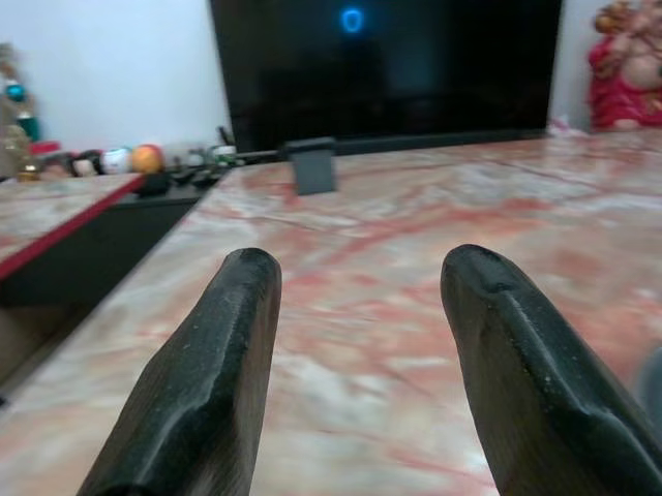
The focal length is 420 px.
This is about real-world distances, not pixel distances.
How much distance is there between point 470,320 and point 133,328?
1.116 feet

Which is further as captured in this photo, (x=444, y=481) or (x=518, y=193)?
(x=518, y=193)

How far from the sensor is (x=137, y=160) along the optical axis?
149.3 centimetres

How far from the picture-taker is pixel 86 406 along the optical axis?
279mm

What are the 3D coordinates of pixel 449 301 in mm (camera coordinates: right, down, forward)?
(28, 13, 101)

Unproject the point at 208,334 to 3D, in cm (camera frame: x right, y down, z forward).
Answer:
(-1.9, 1.3, 6.5)

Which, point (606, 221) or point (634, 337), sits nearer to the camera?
point (634, 337)

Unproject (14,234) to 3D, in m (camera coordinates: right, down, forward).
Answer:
(-0.482, -0.021, 0.629)

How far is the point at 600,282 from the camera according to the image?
1.148 ft

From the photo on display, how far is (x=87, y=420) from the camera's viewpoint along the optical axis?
10.57 inches

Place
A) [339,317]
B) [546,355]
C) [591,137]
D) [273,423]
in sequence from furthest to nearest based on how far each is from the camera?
1. [591,137]
2. [339,317]
3. [273,423]
4. [546,355]

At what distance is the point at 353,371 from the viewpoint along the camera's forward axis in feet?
0.93

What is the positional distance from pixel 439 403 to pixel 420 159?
61.2 centimetres

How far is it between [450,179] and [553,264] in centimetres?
28.9

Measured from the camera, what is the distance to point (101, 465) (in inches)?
2.17

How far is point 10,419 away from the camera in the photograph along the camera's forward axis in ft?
0.91

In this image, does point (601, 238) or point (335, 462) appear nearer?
point (335, 462)

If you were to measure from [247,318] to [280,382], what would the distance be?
22.7 centimetres

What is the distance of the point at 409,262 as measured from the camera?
1.362 ft

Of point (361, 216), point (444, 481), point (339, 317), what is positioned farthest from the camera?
point (361, 216)

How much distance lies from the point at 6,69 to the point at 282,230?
1517 mm

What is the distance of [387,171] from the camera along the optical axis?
2.410 feet

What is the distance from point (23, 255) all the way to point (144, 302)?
12.03 inches
